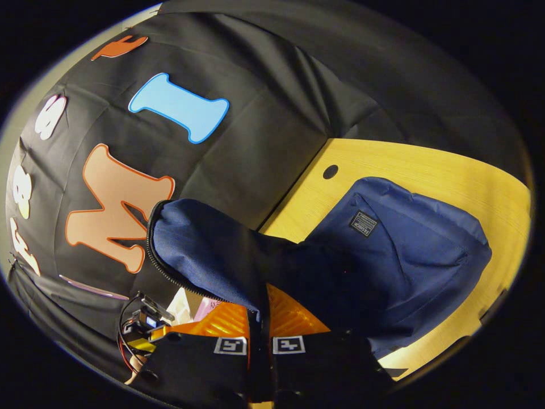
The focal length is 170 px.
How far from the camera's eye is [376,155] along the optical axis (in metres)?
0.308

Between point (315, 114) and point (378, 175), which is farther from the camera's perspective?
point (315, 114)

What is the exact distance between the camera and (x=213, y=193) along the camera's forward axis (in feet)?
1.275

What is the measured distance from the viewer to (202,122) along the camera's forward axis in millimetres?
306

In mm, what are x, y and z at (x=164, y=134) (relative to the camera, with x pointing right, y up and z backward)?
(-225, 178, -282)

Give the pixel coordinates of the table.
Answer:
(407, 165)

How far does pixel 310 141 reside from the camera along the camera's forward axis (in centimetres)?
43.7

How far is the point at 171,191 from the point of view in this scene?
0.343 m

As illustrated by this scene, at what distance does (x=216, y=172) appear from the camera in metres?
0.372

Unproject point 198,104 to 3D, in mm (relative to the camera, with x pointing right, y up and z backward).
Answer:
(-152, 252, -280)

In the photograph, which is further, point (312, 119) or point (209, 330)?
point (312, 119)

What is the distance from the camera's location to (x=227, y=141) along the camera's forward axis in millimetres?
351

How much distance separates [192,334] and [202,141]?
14.84 inches

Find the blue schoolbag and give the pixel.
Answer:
(396, 255)

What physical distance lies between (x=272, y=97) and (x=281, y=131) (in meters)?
0.107

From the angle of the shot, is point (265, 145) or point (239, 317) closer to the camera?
point (239, 317)

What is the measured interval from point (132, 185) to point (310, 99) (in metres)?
0.502

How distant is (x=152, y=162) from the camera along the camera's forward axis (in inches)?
11.62

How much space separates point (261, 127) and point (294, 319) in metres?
0.404
